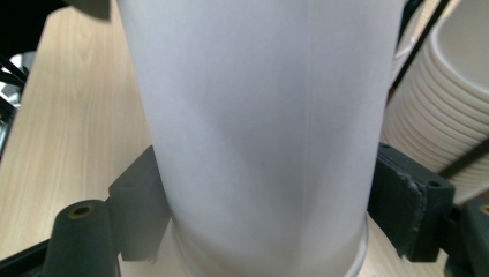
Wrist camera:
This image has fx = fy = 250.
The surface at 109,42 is 0.00 metres above the work surface.
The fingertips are 0.09 metres off the work surface.
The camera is 0.19 metres above the work surface.
